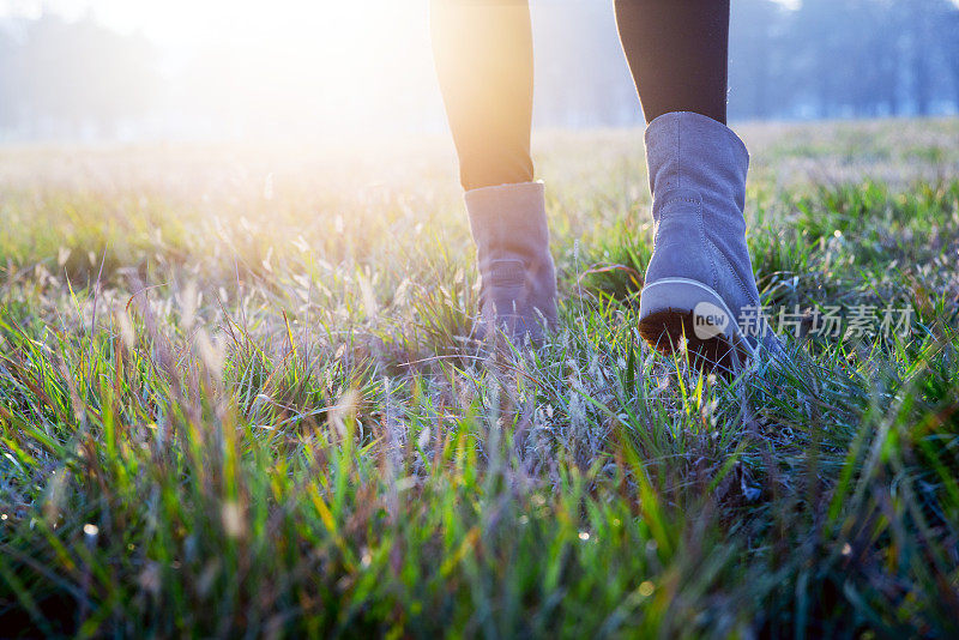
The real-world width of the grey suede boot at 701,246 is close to 0.081 metres.
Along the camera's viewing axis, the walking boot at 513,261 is 0.841 metres out.
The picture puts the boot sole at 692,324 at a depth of 0.664 metres.
